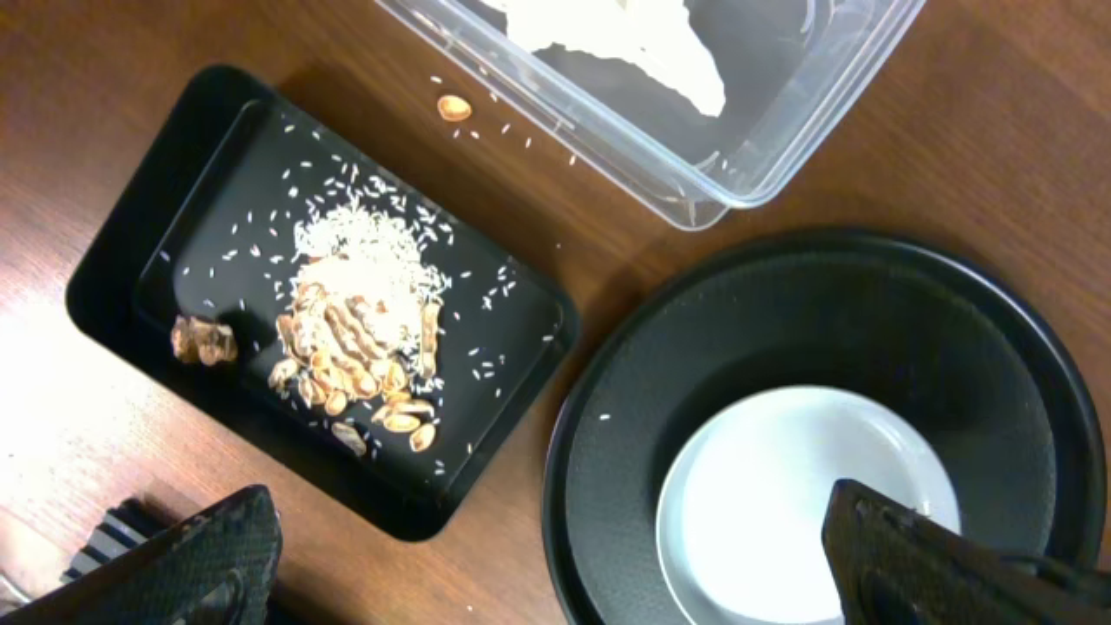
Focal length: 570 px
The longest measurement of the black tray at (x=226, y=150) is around twenty-seven centimetres.
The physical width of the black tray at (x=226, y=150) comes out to nineteen centimetres.
